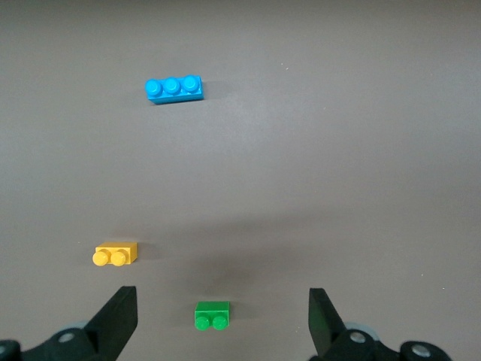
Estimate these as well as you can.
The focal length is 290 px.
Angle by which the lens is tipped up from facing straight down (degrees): 4
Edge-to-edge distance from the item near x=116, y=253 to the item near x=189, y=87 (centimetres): 25.5
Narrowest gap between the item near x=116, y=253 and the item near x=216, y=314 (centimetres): 14.4
